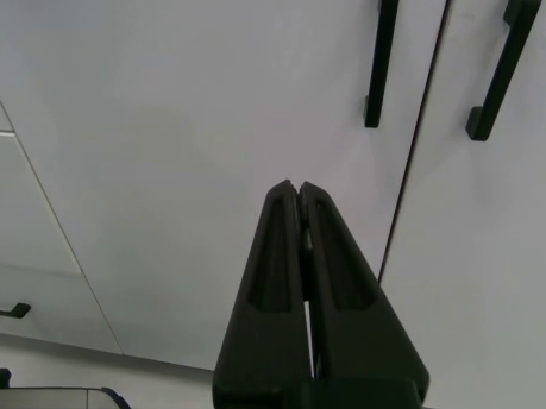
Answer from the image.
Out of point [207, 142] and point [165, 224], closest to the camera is point [207, 142].
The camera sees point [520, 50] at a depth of 22.4cm.
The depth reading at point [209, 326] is 53.3cm.
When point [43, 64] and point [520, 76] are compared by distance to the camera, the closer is point [520, 76].
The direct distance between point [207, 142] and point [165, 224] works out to 12.3cm.
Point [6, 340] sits 76.9cm from the camera.
